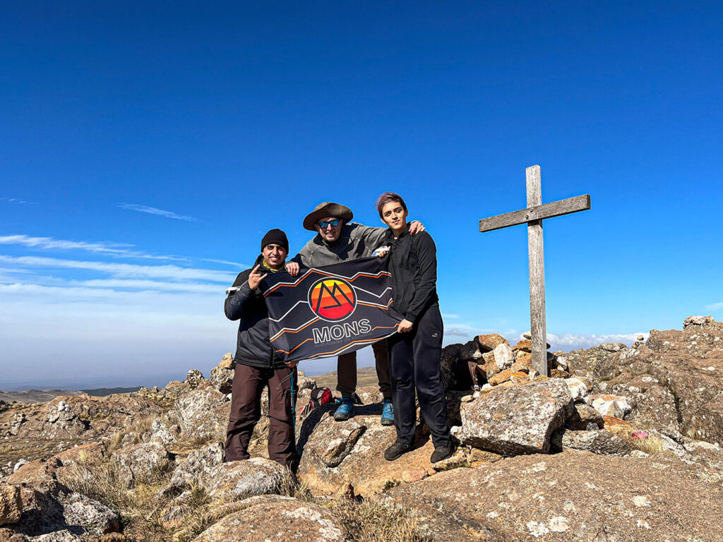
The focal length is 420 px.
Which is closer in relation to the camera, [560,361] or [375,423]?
[375,423]

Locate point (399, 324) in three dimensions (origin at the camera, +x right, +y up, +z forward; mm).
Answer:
(553, -776, 6090)

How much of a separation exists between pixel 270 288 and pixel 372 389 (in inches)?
164

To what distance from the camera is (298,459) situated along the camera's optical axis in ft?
24.2

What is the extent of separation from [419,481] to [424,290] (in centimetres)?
256

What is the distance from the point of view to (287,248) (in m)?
7.27

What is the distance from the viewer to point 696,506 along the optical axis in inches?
169

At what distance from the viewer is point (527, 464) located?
5320 millimetres

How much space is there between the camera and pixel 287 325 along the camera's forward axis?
7.26 meters

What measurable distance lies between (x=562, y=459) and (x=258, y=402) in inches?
181

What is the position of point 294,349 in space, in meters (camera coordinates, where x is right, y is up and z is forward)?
(-1.14, -1.33, 7.18)

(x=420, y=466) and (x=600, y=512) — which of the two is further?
(x=420, y=466)

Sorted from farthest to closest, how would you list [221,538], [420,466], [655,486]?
[420,466] > [655,486] > [221,538]

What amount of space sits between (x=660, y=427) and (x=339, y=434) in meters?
6.44

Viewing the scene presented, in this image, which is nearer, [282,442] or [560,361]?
[282,442]

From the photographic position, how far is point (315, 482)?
685 cm

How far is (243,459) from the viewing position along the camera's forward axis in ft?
20.2

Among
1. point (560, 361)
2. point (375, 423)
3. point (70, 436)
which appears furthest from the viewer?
point (70, 436)

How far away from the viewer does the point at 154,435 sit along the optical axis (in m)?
11.0

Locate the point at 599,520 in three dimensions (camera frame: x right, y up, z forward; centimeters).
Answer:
(236, -247, 420)

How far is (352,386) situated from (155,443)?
5.24 metres

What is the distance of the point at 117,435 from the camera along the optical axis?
11.8m

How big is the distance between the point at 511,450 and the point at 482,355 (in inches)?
166
